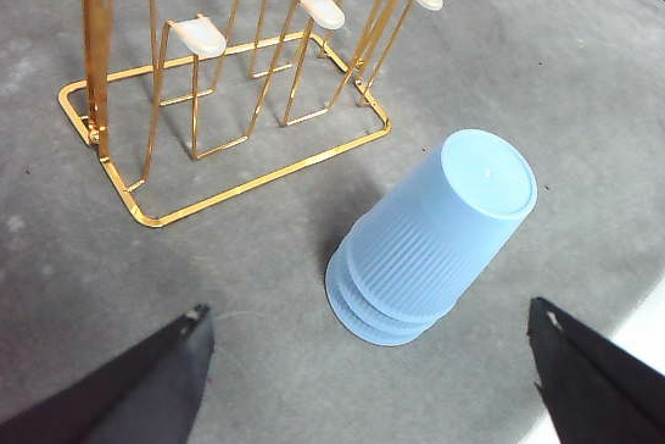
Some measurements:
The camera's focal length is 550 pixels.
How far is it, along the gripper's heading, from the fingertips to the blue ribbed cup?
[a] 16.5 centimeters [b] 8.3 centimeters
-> [a]
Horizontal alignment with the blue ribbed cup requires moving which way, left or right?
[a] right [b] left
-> [a]
